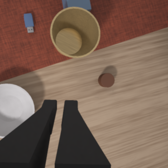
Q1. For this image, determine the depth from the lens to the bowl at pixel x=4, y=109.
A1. Around 39.1 centimetres.

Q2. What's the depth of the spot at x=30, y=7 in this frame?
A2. Around 40.5 centimetres.

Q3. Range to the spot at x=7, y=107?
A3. Around 39.2 centimetres.

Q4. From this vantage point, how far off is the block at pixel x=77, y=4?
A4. Around 38.2 centimetres.

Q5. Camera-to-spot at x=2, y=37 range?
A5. Around 39.2 centimetres.

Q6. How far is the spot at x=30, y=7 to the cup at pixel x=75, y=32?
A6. Around 10.4 centimetres.

